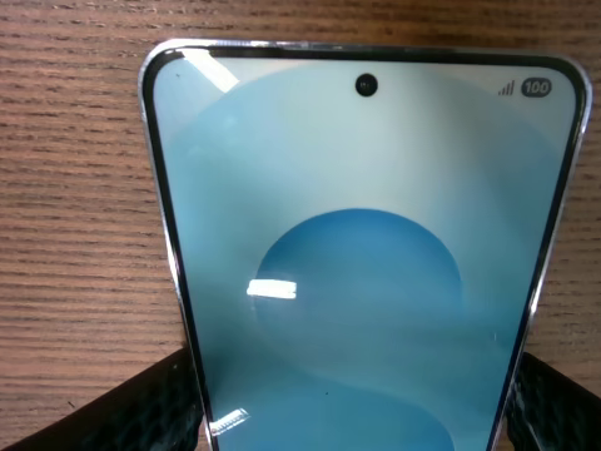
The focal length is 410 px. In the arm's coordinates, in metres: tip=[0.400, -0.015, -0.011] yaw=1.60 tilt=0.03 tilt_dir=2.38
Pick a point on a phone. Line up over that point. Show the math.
Phone: at (362, 164)
Where the gripper would land: (354, 370)
Error right in the image ≈ 0.001 m
Error up in the image ≈ 0.052 m
Image right, in the arm's axes = (cos(yaw), sin(yaw)) = (cos(1.60), sin(1.60)) = (-0.029, 1.000)
Image up, in the arm's axes = (-sin(yaw), cos(yaw)) = (-1.000, -0.029)
Move = error right × image right + error up × image up = 0.001 × (-0.029, 1.000) + 0.052 × (-1.000, -0.029) = (-0.052, -0.001) m
New position = tip + move = (0.400, -0.015) + (-0.052, -0.001) = (0.348, -0.016) m
Length of the move = √((-0.052)² + (-0.001)²) = 0.052 m
Lined up to begin with (within 0.02 m)? 0.052 ≥ 0.02, so no
